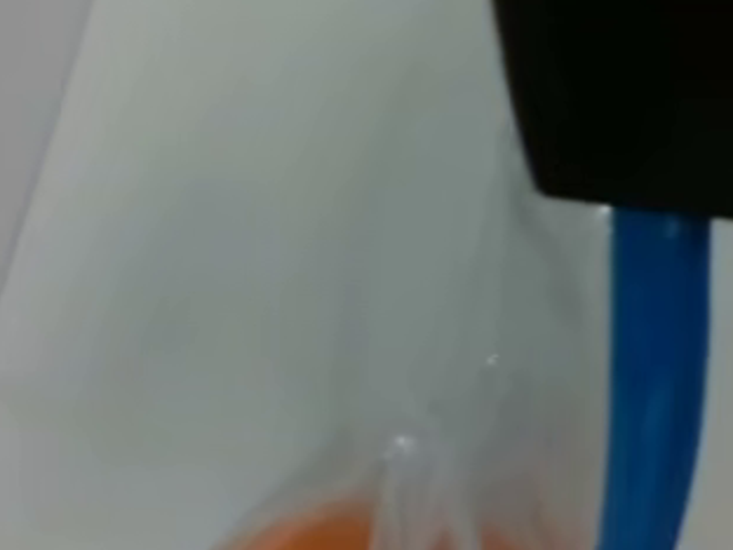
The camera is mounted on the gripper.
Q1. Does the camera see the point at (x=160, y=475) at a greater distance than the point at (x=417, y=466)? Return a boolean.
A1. true

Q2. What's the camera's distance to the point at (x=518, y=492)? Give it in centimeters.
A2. 29.6

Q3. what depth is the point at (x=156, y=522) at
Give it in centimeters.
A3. 37.9

